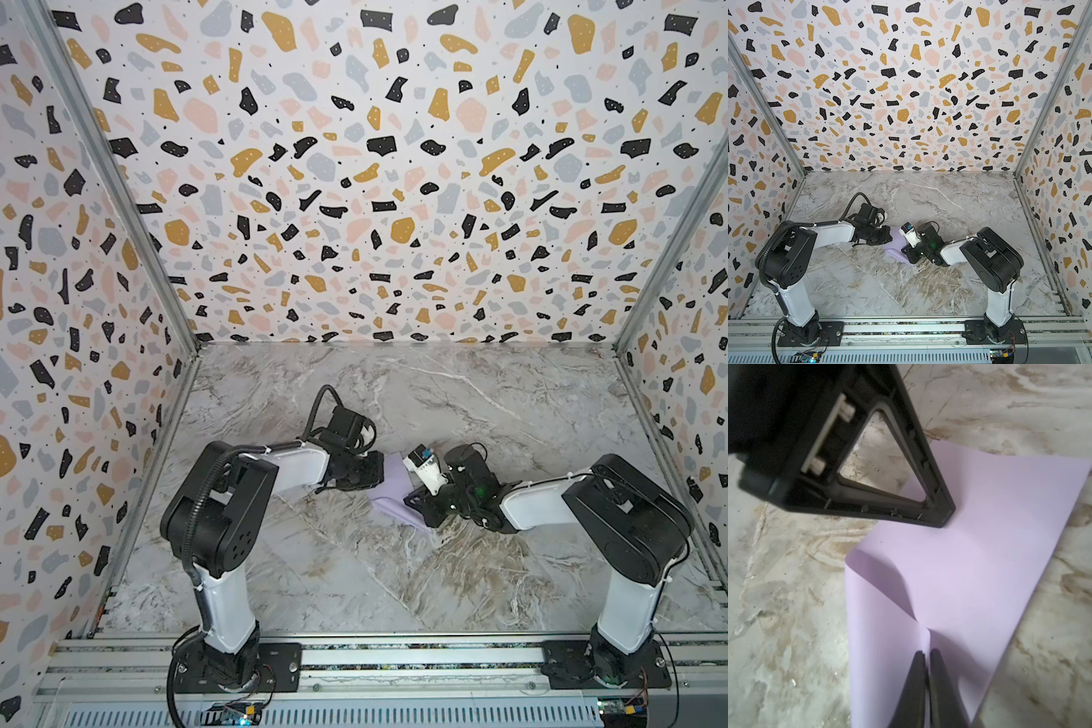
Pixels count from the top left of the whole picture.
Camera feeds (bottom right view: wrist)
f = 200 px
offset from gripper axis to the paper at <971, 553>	Right 2.5 cm / up 3.4 cm.
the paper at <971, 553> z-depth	11.0 cm.
